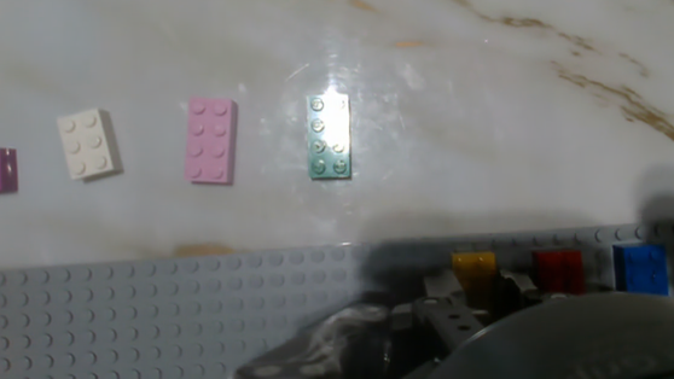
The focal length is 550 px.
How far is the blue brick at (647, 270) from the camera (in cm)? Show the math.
Physical span ≈ 1.9 cm
Endpoints: (615, 270), (666, 270)
Span in pixels = 666 − 615 = 51 px
Distance from the camera = focal length × physical span ÷ span in pixels = 550 × 1.9 ÷ 51 = 20.5 cm
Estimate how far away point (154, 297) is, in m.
0.208
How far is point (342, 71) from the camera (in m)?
0.218
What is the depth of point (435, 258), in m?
0.213
